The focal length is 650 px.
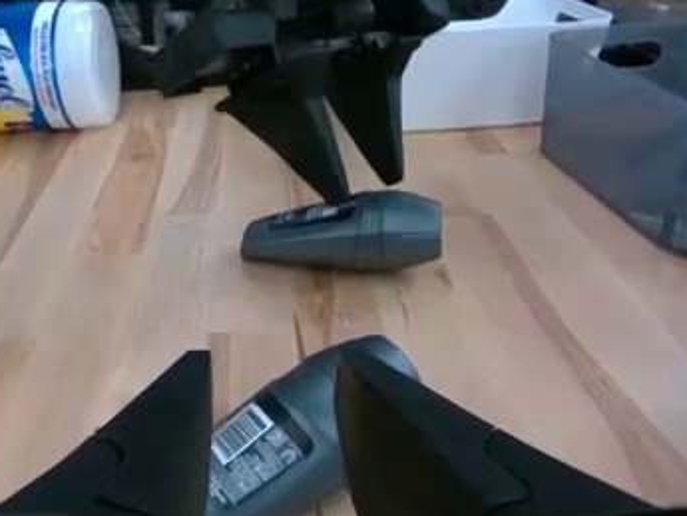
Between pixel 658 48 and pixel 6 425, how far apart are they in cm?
50.4

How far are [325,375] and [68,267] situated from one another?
0.664 ft

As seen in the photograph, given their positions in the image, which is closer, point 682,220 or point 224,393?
point 224,393

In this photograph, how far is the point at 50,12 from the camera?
1.631ft

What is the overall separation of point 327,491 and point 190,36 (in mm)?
187

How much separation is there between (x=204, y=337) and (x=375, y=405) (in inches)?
9.43

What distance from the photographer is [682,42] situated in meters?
0.520

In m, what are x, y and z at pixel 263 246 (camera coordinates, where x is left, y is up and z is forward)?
(0.045, 0.007, 0.361)

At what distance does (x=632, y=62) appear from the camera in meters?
0.520

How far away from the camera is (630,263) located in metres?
0.390

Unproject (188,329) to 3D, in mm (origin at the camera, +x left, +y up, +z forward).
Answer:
(79, -36, 320)

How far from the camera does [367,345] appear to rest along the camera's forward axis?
0.251 meters

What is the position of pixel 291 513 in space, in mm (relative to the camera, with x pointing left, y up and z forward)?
(18, -86, 217)

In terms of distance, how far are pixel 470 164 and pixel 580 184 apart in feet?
0.243

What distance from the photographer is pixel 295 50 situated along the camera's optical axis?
0.985 feet

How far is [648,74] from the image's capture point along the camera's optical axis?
1.723 ft

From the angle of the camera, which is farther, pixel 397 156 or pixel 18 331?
pixel 397 156

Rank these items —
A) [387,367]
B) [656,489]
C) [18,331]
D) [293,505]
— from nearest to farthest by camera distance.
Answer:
[387,367] → [293,505] → [656,489] → [18,331]

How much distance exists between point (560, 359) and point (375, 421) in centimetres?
24.7

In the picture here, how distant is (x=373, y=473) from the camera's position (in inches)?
3.52

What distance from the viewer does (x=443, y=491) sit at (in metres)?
0.070

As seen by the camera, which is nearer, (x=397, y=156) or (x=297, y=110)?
(x=297, y=110)

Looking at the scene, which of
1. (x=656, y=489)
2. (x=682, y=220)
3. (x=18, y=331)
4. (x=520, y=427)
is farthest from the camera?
(x=682, y=220)
